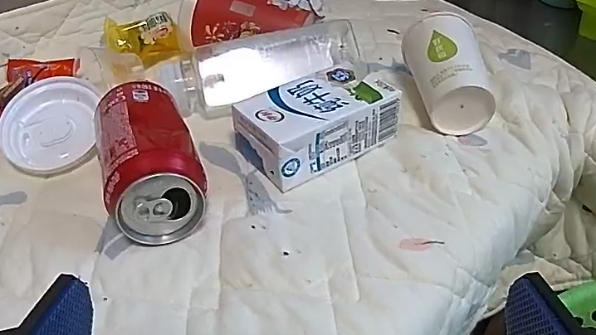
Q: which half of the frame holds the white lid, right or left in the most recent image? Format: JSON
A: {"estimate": "left"}
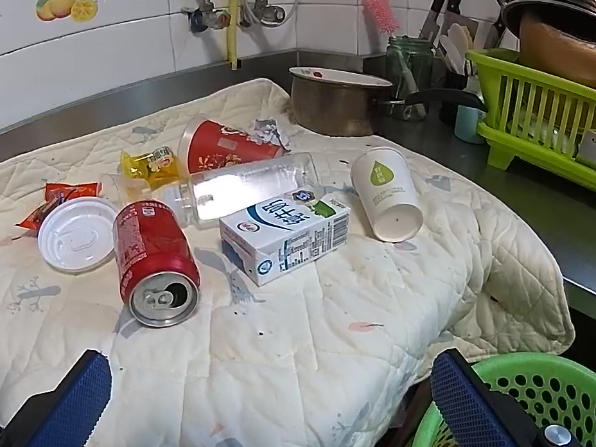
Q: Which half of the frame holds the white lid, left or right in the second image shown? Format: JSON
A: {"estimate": "left"}
